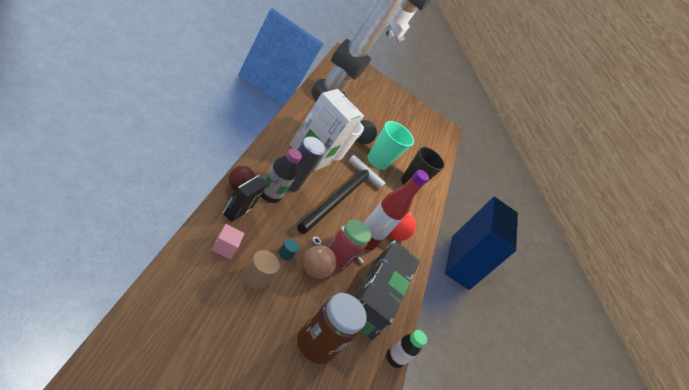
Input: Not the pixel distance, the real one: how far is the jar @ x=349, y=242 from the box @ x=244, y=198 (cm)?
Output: 22.9
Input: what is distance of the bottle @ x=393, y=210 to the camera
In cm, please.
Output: 118.9
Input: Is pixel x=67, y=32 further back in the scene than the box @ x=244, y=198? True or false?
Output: True
